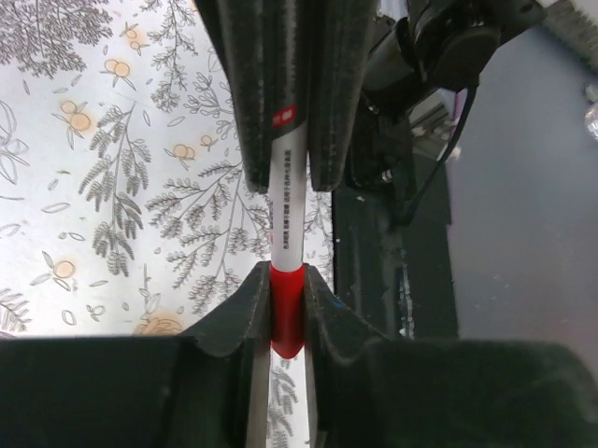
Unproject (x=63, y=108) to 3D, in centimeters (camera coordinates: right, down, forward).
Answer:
(-13.6, -7.1, 21.6)

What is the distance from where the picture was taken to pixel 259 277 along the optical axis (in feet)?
0.411

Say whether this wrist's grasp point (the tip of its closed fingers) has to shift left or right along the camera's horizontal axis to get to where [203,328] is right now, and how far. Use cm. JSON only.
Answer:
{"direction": "left", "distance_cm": 1.9}

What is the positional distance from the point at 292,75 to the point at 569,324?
0.440 metres

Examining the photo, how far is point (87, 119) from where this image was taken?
8.67 inches

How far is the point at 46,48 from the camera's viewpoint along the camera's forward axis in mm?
221

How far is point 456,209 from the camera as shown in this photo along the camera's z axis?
13.72 inches

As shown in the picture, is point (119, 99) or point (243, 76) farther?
point (119, 99)

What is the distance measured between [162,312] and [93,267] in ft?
0.146

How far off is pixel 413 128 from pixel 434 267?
13.3 centimetres

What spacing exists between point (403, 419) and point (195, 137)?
0.245m

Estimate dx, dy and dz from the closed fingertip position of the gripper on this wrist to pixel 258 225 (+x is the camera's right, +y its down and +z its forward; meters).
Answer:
(-0.021, -0.019, 0.102)

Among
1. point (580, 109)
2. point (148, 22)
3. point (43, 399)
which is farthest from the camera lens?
point (580, 109)

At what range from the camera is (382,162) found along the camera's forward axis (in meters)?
0.314

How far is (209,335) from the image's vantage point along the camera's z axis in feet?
0.255

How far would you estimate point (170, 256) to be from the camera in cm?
22.0

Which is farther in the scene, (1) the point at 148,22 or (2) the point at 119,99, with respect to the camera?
(1) the point at 148,22

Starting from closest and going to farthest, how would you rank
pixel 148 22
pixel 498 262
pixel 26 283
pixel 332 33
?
pixel 332 33, pixel 26 283, pixel 148 22, pixel 498 262

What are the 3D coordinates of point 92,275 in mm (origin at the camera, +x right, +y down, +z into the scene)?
(-109, 26, 199)

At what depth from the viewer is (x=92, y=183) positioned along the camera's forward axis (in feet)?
0.696

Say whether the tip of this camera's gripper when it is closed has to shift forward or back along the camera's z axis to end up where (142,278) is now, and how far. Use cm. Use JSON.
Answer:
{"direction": "forward", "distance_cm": 6.0}

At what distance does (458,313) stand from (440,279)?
0.032 m

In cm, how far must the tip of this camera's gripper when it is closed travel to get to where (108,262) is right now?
11.5

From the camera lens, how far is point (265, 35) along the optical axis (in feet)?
0.210

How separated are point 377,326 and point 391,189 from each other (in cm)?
11.5

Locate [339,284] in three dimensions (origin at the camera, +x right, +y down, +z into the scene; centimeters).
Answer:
(3.5, 4.2, 27.0)

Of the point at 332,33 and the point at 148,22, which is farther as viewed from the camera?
the point at 148,22
